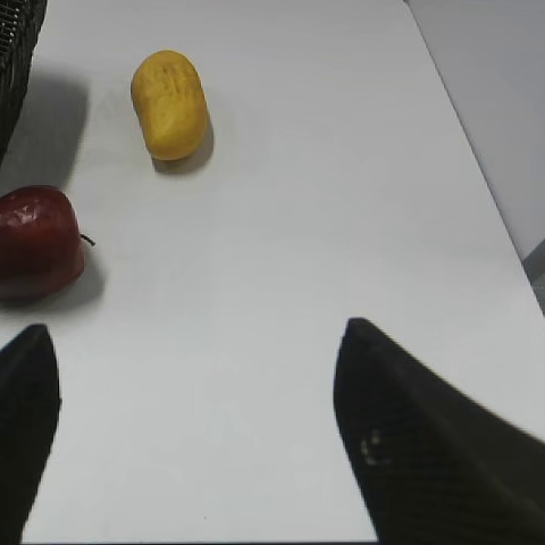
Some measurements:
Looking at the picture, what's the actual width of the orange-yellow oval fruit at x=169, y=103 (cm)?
5.7 centimeters
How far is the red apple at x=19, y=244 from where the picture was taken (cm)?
33.4 centimeters
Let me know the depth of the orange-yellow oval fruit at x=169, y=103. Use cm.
44.1 centimeters
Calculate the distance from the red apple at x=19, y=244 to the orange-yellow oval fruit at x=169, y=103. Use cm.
17.6 centimeters
